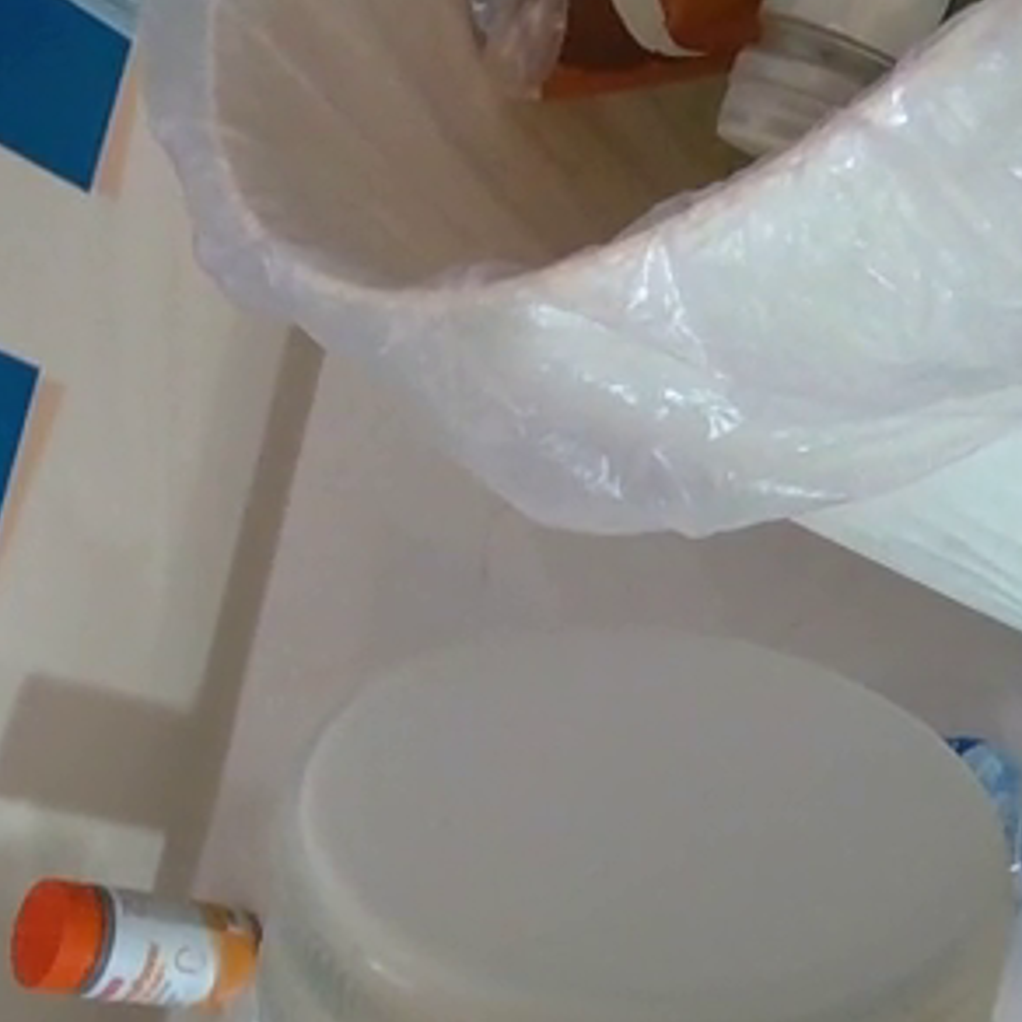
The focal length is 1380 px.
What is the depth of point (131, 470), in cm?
79.8
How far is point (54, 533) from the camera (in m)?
0.764
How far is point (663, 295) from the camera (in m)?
0.175
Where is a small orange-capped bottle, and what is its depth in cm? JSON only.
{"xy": [89, 939], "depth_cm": 62.2}
